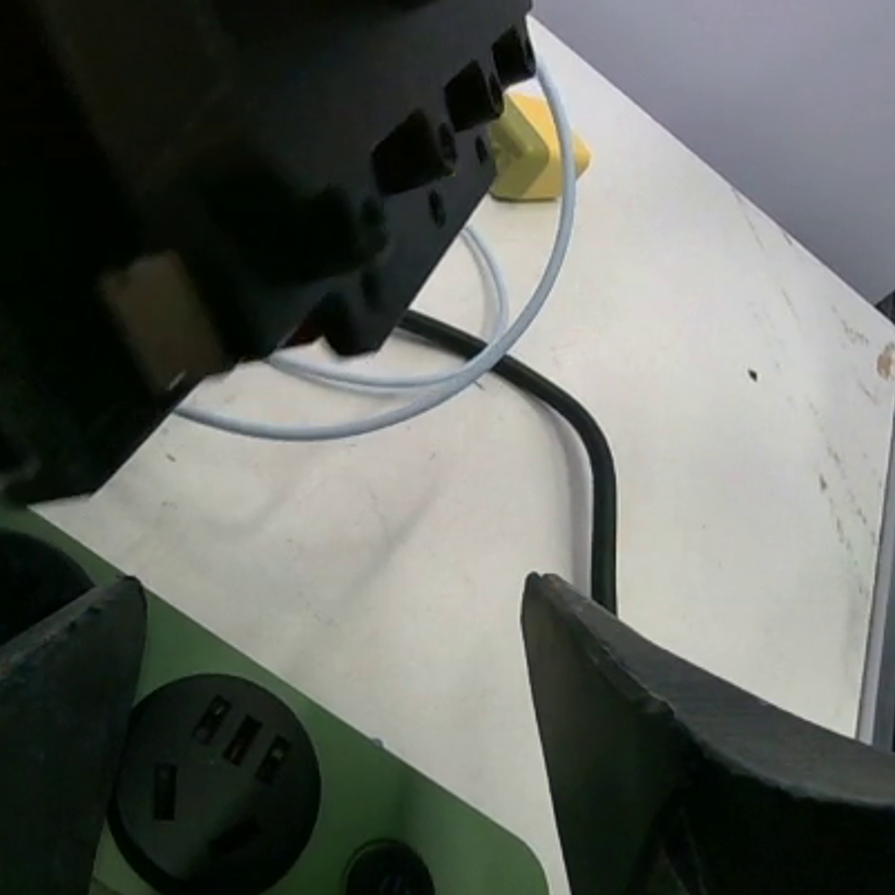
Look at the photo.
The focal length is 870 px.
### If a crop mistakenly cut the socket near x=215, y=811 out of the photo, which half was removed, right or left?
left

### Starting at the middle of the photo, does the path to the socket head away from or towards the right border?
away from

